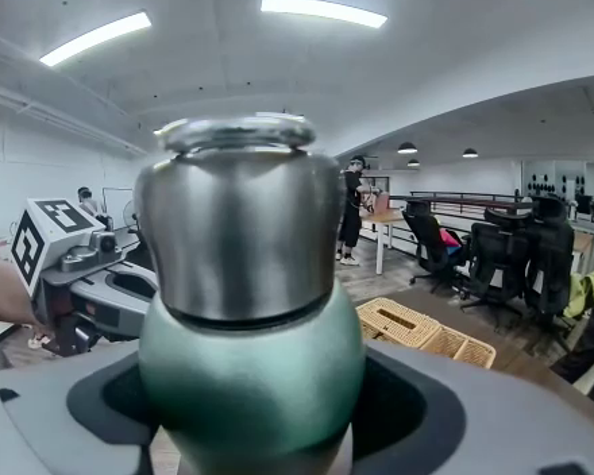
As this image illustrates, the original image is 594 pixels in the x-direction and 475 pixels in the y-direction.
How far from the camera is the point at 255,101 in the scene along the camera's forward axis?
192.10 inches

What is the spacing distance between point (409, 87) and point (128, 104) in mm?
6222

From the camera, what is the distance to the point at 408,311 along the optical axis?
1.602 feet

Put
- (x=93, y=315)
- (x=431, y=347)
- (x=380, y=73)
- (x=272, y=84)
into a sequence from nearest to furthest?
(x=93, y=315) → (x=431, y=347) → (x=380, y=73) → (x=272, y=84)

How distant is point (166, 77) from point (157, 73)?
0.253 m

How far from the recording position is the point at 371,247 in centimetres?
433.0

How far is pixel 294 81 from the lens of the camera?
441.2 cm

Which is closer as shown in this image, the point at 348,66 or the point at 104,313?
the point at 104,313

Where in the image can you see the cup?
(247,363)

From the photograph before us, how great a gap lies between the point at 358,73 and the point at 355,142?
66.87 inches

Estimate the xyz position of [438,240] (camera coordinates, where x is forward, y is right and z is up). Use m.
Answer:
(1.947, 1.442, -0.024)

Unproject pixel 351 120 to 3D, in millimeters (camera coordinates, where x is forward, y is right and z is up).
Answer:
(5050, 1520, 3057)

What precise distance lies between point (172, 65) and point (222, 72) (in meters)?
1.092

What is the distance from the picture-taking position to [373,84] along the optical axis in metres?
3.836

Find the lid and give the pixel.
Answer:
[236, 216]

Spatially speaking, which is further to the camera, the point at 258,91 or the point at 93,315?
the point at 258,91

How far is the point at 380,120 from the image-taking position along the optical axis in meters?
4.058

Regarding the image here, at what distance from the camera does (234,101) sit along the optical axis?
4.667m

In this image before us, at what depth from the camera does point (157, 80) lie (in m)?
3.129
